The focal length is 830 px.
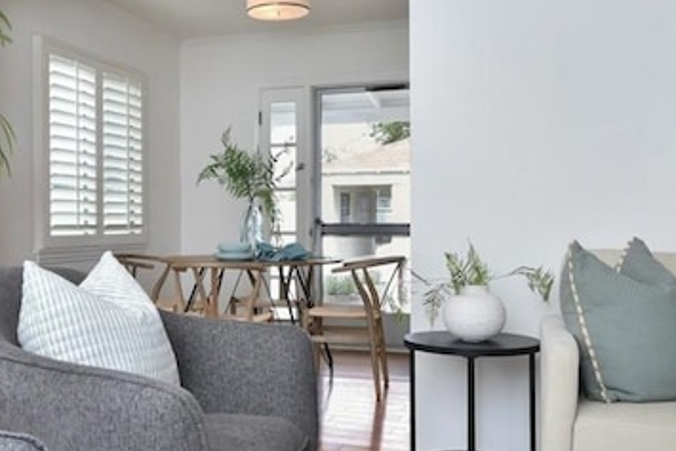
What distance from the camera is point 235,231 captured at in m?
6.70

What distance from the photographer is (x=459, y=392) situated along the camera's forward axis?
3327 mm

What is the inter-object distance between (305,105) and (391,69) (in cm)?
72

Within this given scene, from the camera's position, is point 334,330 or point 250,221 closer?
point 250,221

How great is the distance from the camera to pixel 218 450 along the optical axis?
5.70 ft

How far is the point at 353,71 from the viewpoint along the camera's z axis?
21.6 feet

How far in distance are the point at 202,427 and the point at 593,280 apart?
5.02ft

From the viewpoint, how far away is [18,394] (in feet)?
5.24

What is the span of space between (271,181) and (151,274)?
1.14 m

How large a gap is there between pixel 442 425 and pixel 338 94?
12.8 ft

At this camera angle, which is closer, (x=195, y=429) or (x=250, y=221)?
(x=195, y=429)

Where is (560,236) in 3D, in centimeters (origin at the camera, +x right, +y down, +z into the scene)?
(83, 5, 324)

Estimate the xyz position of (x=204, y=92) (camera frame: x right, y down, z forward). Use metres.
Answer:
(-1.11, -1.11, 6.89)

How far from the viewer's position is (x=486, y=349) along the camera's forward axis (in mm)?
2847

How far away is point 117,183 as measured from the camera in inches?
230

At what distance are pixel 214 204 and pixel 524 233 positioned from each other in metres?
3.93

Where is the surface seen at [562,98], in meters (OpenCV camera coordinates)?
(0.83, -0.47, 3.25)

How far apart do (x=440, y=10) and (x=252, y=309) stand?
2083 mm

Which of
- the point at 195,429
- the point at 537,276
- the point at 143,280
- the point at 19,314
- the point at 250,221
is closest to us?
the point at 195,429

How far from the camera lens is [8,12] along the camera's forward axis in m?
4.69

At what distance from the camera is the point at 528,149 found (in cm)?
327

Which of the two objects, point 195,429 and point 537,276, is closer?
point 195,429

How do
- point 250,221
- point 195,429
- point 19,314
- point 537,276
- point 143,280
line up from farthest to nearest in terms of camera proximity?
1. point 143,280
2. point 250,221
3. point 537,276
4. point 19,314
5. point 195,429
